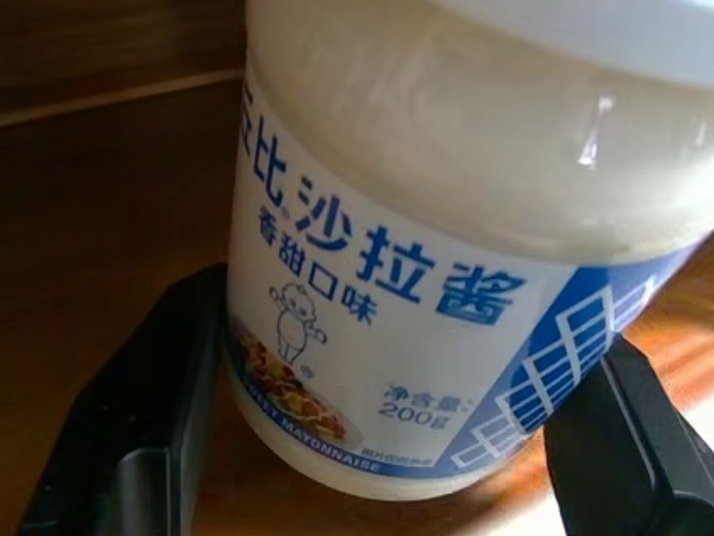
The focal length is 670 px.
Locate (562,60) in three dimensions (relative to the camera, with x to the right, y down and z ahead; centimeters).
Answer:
(1.7, -1.7, 5.4)

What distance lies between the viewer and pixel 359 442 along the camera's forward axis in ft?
0.282

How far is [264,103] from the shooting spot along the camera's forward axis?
6.5 cm

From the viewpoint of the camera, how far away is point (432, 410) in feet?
0.257

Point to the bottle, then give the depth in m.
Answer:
(477, 215), 0.058 m

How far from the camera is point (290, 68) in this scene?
0.200 ft

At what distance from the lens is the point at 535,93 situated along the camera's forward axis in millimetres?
55

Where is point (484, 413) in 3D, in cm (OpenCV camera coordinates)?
(1.5, 1.7, 7.9)

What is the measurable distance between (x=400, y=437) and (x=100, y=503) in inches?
1.41

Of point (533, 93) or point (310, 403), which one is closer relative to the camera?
point (533, 93)

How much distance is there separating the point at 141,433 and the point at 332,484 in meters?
0.034

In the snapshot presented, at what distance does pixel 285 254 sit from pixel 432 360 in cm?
1.9

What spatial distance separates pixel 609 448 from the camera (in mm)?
82

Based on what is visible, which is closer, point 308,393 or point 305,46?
point 305,46

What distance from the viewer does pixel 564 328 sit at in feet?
0.226

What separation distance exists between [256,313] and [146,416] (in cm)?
1.8

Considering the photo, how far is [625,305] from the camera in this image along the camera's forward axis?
6.9cm
